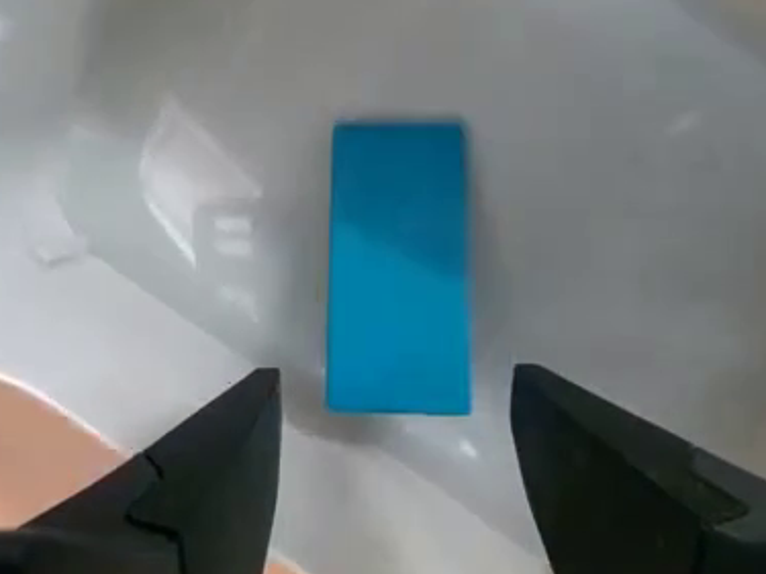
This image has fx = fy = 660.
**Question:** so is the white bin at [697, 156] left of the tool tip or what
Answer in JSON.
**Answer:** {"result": false}

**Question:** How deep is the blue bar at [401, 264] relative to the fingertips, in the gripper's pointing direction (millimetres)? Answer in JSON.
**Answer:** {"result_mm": 34}

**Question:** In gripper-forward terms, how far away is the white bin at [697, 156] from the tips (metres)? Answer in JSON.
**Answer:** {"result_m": 0.050}

